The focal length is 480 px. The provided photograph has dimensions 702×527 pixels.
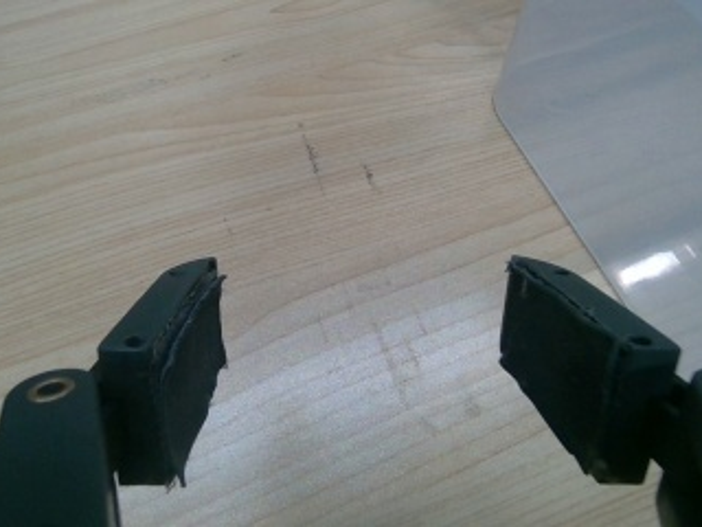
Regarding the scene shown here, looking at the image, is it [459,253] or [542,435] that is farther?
[459,253]

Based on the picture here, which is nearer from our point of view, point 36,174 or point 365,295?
point 365,295

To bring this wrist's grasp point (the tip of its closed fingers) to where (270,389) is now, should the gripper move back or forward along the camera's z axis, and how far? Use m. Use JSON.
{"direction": "forward", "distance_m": 0.053}

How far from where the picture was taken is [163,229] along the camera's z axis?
0.637 ft

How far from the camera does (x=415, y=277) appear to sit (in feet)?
0.61

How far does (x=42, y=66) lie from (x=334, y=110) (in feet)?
0.51

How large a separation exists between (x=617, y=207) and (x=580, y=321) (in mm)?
113

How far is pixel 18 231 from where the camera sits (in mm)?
193

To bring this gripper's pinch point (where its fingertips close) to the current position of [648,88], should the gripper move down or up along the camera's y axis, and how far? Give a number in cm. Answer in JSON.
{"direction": "up", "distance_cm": 5.7}

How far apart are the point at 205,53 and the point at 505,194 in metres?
0.16

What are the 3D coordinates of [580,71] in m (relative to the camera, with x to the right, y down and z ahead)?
(0.077, -0.065, 0.165)

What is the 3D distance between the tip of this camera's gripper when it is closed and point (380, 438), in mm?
70

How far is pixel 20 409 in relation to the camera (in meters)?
0.06

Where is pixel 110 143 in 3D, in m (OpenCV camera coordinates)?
(-0.112, -0.056, 0.213)

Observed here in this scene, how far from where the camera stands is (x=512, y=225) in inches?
7.75

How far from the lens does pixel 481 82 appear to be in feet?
0.76

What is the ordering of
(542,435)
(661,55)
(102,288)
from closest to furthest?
(661,55) → (542,435) → (102,288)

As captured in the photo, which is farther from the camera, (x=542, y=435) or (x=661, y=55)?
(x=542, y=435)

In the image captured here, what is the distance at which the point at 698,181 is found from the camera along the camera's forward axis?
0.14m

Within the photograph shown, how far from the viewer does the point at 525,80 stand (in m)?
0.20

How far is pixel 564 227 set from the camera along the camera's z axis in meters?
0.20

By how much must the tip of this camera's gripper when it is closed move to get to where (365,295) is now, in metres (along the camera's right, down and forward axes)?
(0.004, 0.005, 0.069)

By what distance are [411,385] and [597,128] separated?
0.11 metres

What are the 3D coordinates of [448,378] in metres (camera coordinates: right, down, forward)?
(0.034, 0.040, 0.170)

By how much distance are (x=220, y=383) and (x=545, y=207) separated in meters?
0.15

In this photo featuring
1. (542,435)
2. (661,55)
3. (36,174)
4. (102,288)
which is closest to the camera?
(661,55)

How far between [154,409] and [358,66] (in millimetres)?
206
